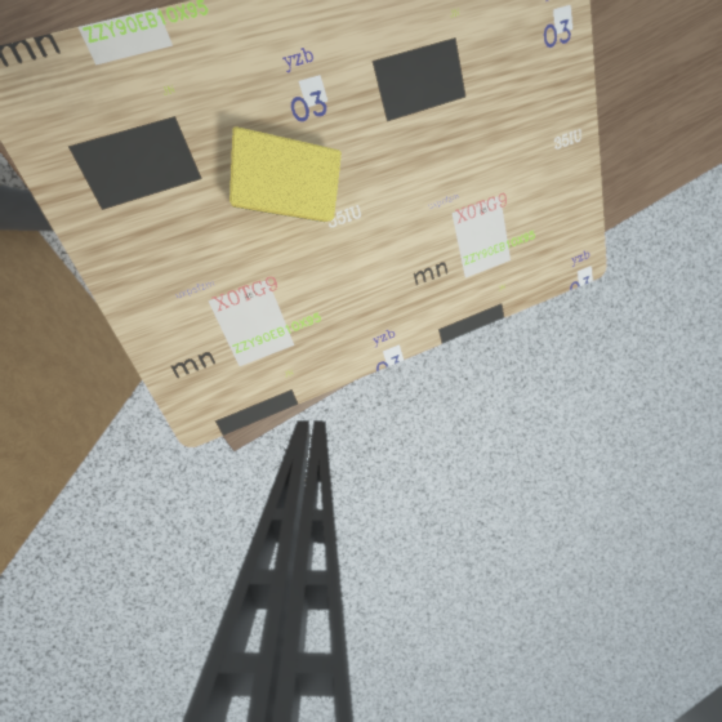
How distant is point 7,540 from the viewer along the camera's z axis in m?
0.49

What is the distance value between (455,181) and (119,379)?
0.94m

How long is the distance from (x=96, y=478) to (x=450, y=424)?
125.6cm

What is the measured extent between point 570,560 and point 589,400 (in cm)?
92.8

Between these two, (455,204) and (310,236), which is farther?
(455,204)

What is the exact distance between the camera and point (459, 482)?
1.66 metres

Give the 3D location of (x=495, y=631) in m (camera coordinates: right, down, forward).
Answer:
(0.711, 1.425, 2.032)

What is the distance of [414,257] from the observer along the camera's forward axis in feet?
1.38

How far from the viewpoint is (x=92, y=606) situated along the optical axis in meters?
1.36

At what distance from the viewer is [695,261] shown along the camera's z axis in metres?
1.66

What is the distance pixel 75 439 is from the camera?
706mm

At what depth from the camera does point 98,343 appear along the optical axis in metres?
0.97

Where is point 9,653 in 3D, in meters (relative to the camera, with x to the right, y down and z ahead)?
(-1.206, 1.002, 1.322)

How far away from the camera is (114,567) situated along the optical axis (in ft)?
4.38

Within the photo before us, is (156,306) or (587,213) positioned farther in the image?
(587,213)

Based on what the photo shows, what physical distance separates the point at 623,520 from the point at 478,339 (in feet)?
4.76

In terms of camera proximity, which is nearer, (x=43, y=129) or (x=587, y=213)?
(x=43, y=129)

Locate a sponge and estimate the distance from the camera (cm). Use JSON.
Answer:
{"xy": [282, 175], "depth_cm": 32.8}
